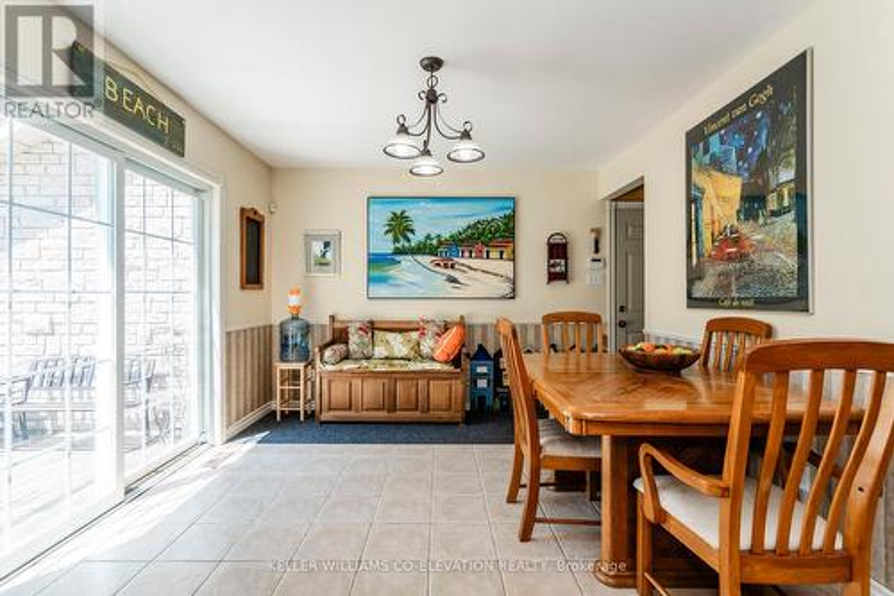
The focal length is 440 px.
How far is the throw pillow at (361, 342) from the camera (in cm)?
439.8
